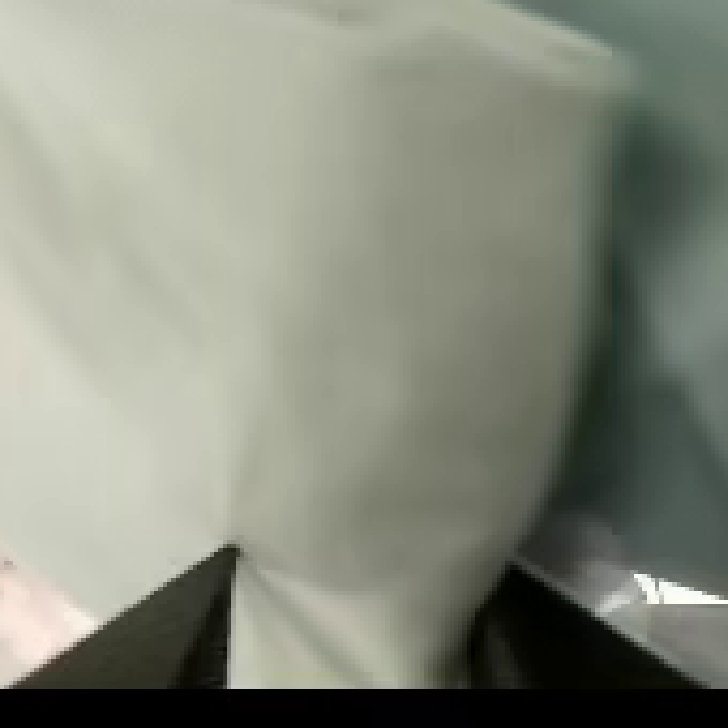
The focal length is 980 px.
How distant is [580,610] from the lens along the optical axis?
6.25 inches

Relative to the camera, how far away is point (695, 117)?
11.0 centimetres

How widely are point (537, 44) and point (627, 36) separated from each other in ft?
0.040

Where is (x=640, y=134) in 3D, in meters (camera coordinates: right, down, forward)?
(0.032, -0.027, 0.116)

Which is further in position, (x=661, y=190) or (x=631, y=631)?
(x=631, y=631)

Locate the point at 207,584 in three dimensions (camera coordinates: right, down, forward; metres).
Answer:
(-0.027, 0.038, 0.170)

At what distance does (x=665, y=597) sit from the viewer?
0.499 feet

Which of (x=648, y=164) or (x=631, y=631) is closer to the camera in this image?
(x=648, y=164)

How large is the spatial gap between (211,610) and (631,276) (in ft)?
0.288

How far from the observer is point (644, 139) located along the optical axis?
116mm

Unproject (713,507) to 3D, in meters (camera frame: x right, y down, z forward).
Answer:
(0.049, 0.020, 0.137)

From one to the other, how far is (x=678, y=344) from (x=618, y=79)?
35mm

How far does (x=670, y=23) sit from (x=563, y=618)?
9.1 centimetres

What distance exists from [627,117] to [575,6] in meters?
0.014

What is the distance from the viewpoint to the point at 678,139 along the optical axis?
0.371 feet

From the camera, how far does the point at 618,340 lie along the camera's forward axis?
0.134m

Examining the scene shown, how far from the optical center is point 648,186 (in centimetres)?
11.9

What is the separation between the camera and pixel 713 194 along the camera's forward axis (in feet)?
0.373

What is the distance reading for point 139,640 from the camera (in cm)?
14.4

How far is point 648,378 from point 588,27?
4.7 cm
